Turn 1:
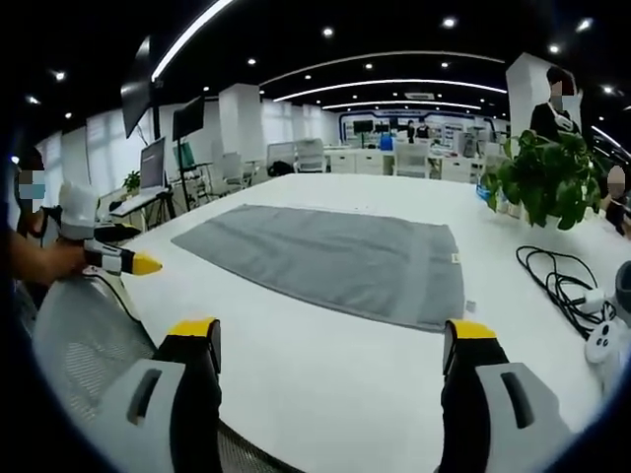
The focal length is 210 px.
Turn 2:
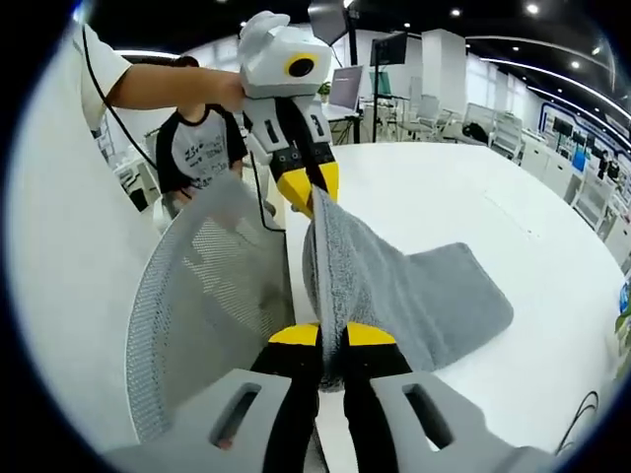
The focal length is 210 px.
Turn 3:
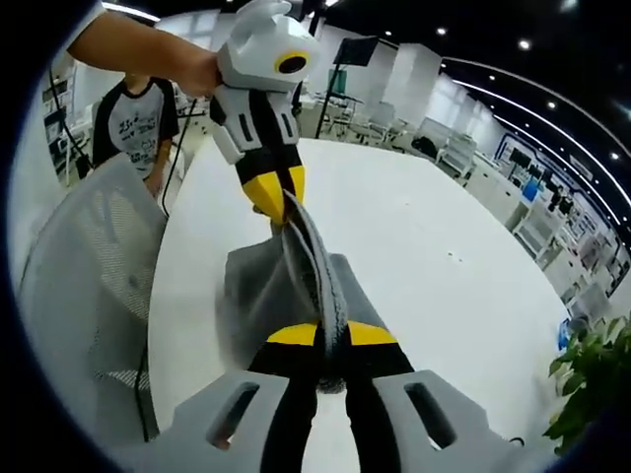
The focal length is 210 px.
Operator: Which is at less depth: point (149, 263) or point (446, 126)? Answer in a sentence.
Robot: Point (149, 263) is closer to the camera.
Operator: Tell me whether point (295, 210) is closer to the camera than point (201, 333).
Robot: Yes
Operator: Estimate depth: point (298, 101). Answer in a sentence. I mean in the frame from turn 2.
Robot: That's 189 millimetres.
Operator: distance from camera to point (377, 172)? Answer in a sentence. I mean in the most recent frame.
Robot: I'd say 695 millimetres.
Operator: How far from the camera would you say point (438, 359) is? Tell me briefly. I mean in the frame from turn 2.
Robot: 196 millimetres or so.
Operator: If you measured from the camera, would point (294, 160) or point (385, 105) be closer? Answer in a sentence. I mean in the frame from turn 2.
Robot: Point (294, 160) is in front.
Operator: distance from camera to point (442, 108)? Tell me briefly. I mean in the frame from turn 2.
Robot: 2867 millimetres, roughly.
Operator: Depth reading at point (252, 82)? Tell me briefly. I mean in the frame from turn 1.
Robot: Roughly 3840 millimetres from the viewpoint.
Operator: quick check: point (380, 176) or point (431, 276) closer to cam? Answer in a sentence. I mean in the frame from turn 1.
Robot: Point (431, 276) is closer.
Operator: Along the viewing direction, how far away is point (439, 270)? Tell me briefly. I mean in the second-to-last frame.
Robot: Roughly 301 millimetres.
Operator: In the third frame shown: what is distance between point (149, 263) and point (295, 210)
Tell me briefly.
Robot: About 272 millimetres.
